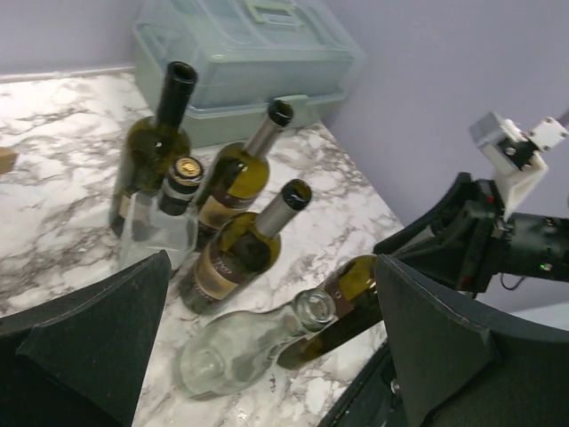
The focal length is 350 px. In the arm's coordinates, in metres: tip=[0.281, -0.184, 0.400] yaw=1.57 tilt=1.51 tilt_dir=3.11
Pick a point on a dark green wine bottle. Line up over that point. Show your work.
Dark green wine bottle: at (237, 175)
Where the gripper would land: (131, 395)
Error right in the picture ≈ 0.039 m
Error up in the picture ≈ 0.217 m
Picture right, in the arm's axes = (cos(yaw), sin(yaw)) = (cos(1.57), sin(1.57)) = (0.001, 1.000)
Picture up, in the arm's axes = (-sin(yaw), cos(yaw)) = (-1.000, 0.001)
Move = error right × picture right + error up × picture up = 0.039 × (0.001, 1.000) + 0.217 × (-1.000, 0.001) = (-0.217, 0.039) m
Goal = tip + move = (0.281, -0.184) + (-0.217, 0.039) = (0.064, -0.145) m
Length of the move = √((-0.217)² + 0.039²) = 0.220 m
Already lined up (within 0.02 m)? 0.220 ≥ 0.02, so no
